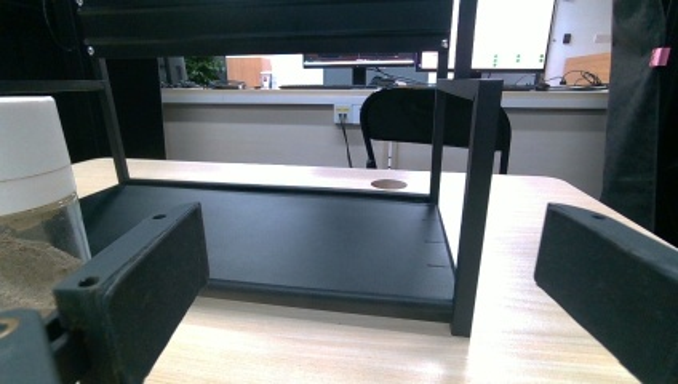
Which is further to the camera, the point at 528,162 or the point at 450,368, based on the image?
the point at 528,162

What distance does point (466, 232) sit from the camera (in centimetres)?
17.5

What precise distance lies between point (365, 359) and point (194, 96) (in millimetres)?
1715

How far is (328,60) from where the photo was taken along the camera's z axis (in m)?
1.86

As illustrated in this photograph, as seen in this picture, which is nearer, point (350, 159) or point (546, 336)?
point (546, 336)

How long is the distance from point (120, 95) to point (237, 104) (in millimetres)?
491

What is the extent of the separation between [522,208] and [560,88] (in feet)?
4.76

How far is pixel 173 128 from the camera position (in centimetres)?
175.4

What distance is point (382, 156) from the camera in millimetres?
1597

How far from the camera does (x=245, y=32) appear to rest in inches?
13.16

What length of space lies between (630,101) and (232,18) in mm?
1314

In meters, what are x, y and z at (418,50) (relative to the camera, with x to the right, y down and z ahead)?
(0.071, -0.126, 0.311)

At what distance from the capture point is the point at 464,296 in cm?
18.5

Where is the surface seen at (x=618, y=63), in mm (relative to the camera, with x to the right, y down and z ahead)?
(933, -429, 1154)

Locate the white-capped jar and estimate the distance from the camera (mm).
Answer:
(32, 184), 146 mm

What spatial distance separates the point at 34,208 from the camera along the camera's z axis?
14.6 cm

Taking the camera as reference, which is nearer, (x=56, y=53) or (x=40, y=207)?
(x=40, y=207)

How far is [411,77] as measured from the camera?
193.6 centimetres
